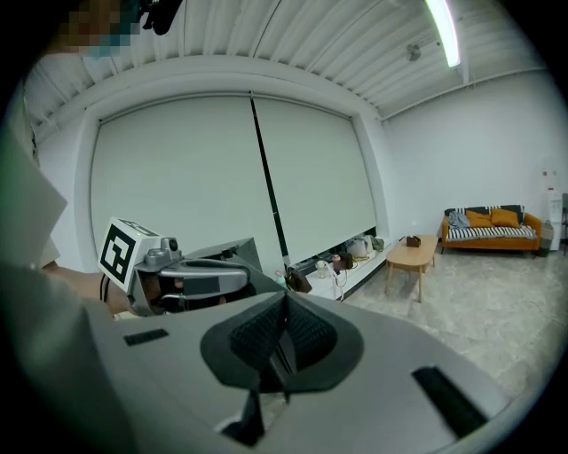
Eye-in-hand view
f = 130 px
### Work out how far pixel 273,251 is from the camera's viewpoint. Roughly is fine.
In this image, the depth of pixel 273,251 is roughly 51 in.

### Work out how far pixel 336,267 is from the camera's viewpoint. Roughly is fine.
In this image, the depth of pixel 336,267 is roughly 58 in.

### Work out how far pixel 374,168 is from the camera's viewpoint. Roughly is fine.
In this image, the depth of pixel 374,168 is roughly 75 in.

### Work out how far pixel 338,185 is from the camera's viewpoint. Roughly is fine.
In this image, the depth of pixel 338,185 is roughly 67 in.

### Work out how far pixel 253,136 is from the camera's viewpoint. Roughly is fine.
In this image, the depth of pixel 253,136 is roughly 48 in.

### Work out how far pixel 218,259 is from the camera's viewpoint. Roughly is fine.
In this image, the depth of pixel 218,259 is roughly 18 in.

